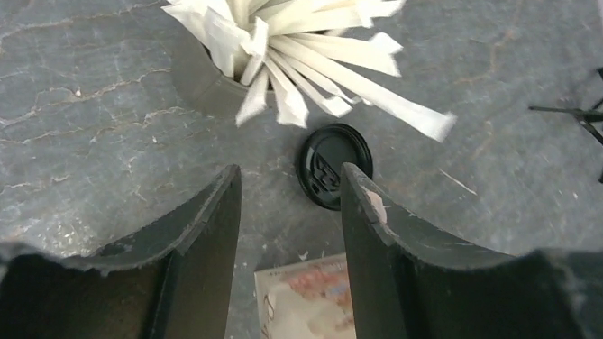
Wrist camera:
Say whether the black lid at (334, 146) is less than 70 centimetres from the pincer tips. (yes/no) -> yes
